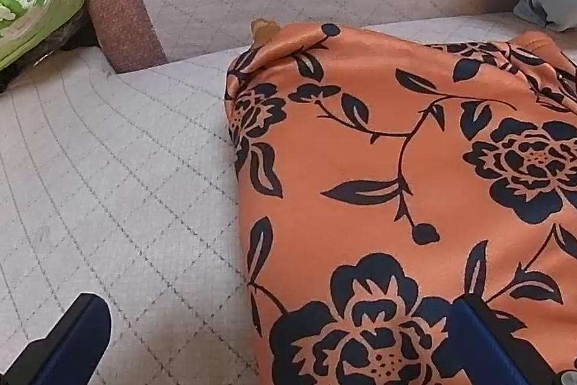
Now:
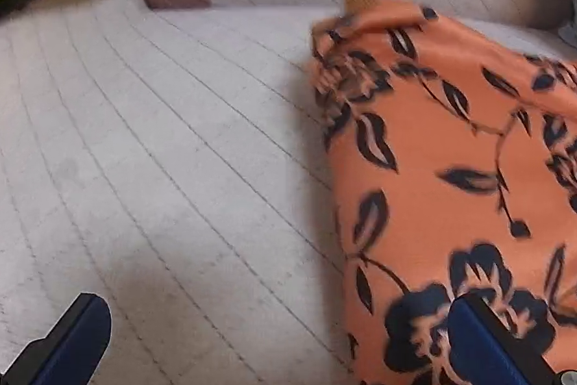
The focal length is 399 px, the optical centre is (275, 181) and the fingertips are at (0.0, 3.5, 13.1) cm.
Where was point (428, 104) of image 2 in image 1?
[321, 123]
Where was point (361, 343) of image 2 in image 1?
[260, 365]
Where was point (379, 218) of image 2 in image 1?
[264, 245]
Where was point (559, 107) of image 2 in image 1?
[486, 91]
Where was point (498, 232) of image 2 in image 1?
[396, 240]
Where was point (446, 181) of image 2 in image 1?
[335, 198]
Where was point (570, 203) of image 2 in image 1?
[492, 194]
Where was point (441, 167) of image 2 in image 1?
[330, 185]
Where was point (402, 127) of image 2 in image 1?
[290, 152]
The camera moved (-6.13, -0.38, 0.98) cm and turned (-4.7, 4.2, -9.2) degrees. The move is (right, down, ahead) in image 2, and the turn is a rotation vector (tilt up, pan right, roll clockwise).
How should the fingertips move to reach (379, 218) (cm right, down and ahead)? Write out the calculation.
Same point in image 1: (264, 245)
Lens distortion: small
Without the rotation = (264, 245) rotated by (4.7, -4.2, 9.2) degrees = (228, 207)
Shift in x = 228 - 379 = -151 px
Pixels from centre = 228 - 275 = -47 px
Depth = (focal length * move right - pixels from centre * move ahead) / shift = (399 * (-6.13) - (-47) * 0.98) / (-151) = (-2445.87 - (-46.06)) / (-151) = -2399.81 / (-151) = 15.9 cm
Right of the camera = (x - centre x) * depth / focal length = (379 - 275) * 15.9 / 399 = 4.1 cm
Down from the camera = (y - centre y) * depth / focal length = (218 - 181) * 15.9 / 399 = 1.5 cm
From the fingertips = (right, down, depth) - fingertips = (4.1, 1.5, 15.9) - (0.0, 3.5, 13.1) = (4.1, -2.0, 2.8) cm
Is that point where the fingertips would close? no
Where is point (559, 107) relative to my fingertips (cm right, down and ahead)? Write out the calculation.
Same point in image 1: (486, 91)
Lens distortion: too large to triangulate
Estimated depth ~ 19.5 cm
Right of the camera ~ 17.2 cm
Down from the camera ~ -4.5 cm
From the fingertips = (right, down, depth) - fingertips = (17.2, -4.5, 19.5) - (0.0, 3.5, 13.1) = (17.2, -8.0, 6.4) cm
Is that point where the fingertips would close? no
